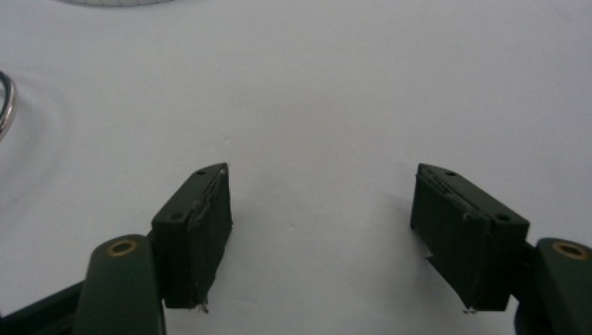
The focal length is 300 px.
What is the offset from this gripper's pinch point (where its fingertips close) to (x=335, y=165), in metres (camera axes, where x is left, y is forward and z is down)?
(-0.007, 0.010, -0.007)

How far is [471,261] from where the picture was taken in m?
0.068

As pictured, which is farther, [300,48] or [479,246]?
[300,48]

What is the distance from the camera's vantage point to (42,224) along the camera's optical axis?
108mm

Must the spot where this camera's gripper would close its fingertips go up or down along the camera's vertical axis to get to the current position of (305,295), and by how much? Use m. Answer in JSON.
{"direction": "down", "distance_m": 0.035}

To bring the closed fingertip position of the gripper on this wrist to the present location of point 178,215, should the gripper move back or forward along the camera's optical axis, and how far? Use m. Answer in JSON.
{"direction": "back", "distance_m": 0.047}

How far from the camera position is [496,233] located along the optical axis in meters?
0.063

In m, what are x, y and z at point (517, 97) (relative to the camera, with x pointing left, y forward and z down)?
(-0.105, 0.143, -0.033)

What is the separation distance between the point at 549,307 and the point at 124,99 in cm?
15.9

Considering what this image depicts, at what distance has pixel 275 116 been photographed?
134 millimetres

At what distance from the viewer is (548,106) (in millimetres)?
140

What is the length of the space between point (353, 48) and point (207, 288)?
0.441 ft

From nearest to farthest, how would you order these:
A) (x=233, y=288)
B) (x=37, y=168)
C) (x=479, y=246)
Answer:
(x=479, y=246) < (x=233, y=288) < (x=37, y=168)

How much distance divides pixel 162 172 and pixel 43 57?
0.321ft

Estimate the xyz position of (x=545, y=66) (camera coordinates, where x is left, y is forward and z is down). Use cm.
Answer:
(-12.7, 15.3, -5.1)

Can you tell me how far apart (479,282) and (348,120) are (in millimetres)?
83

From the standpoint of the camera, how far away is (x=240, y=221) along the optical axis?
0.110m

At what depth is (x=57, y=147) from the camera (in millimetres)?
124

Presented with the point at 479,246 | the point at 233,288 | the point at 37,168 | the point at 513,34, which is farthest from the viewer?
the point at 513,34

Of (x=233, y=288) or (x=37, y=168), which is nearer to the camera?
(x=233, y=288)

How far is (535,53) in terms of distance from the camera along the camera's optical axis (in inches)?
6.22

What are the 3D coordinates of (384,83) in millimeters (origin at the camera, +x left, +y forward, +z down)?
(-43, 145, -40)

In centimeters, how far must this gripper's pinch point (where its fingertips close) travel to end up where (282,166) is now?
1.8

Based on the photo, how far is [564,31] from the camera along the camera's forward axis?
16.7 cm

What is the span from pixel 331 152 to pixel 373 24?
0.089 meters

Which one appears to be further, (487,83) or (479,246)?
(487,83)

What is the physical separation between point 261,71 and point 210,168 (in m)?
0.076
